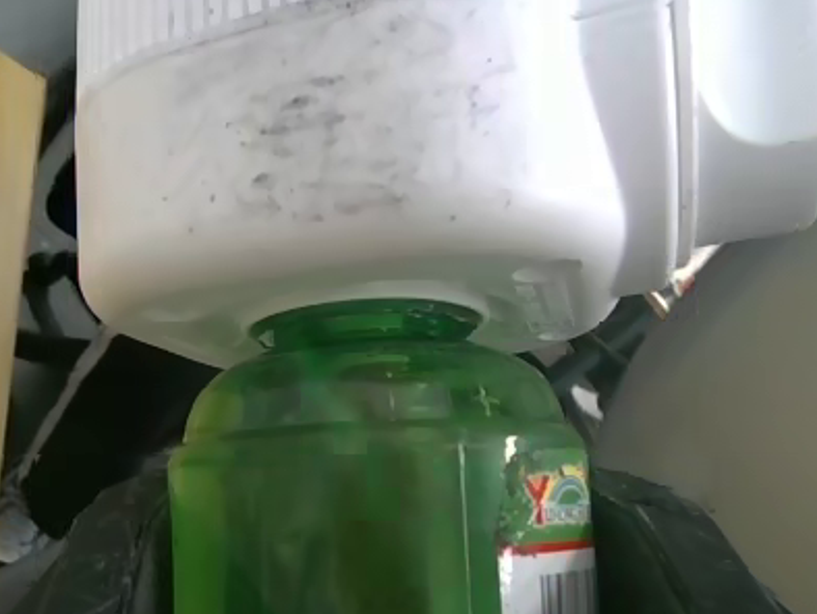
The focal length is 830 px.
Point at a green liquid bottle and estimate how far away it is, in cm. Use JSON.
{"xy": [372, 548], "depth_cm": 6.9}
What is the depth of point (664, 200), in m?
0.074
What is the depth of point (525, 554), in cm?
7.1
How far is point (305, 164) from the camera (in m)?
0.065
